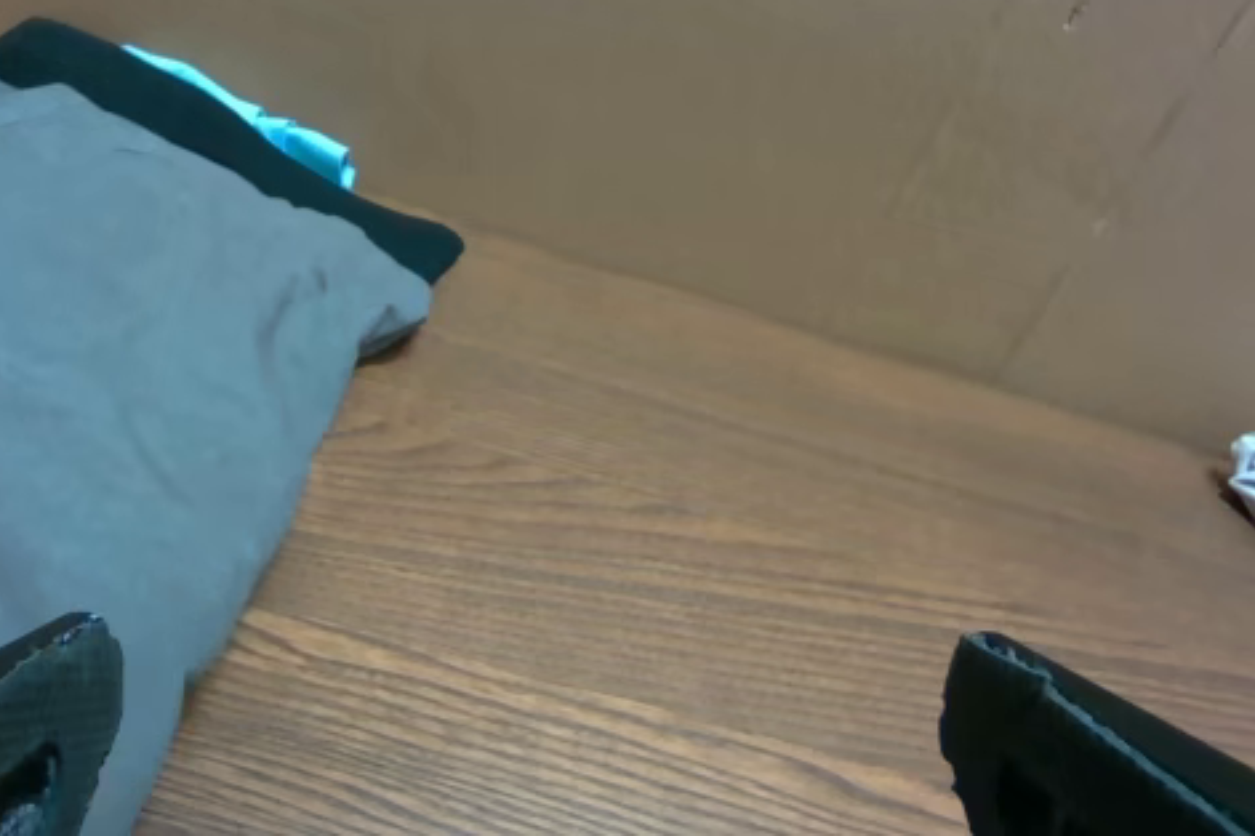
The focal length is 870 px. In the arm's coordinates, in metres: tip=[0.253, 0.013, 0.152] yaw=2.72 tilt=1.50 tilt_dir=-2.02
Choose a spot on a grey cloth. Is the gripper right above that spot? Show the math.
Grey cloth: pixel (30, 334)
Where the gripper would land: below the picture
Gap right in the picture ≈ -0.148 m
Gap up in the picture ≈ 0.195 m
Picture right, in the arm's axes = (cos(yaw), sin(yaw)) = (cos(2.72), sin(2.72)) = (-0.912, 0.409)
Picture up, in the arm's axes = (-sin(yaw), cos(yaw)) = (-0.409, -0.912)
Move = gap right * picture right + gap up * picture up = -0.148 * (-0.912, 0.409) + 0.195 * (-0.409, -0.912) = (0.055, -0.238) m
Target = tip + move = (0.253, 0.013) + (0.055, -0.238) = (0.308, -0.225) m
Length of the move = sqrt(0.055^2 + (-0.238)^2) = 0.244 m
Lined up (within 0.02 m)? 0.244 >= 0.02, so no
